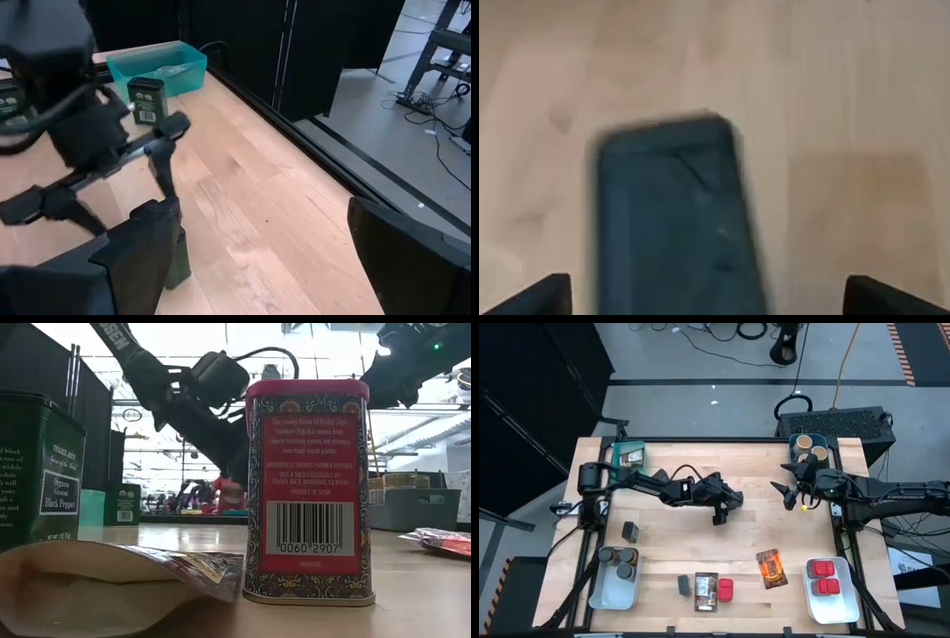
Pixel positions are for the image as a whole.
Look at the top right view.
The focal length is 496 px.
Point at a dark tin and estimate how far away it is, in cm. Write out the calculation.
Pixel: (679, 263)
Edge pixels: (596, 284), (763, 284)
Apparent size = 763 - 596 = 167 px
Actual size ≈ 2.8 cm
Distance = focal length × actual size / apparent size = 496 × 2.8 / 167 = 8.3 cm
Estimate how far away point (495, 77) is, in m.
0.24
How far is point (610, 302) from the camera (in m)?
0.08
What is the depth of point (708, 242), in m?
0.09
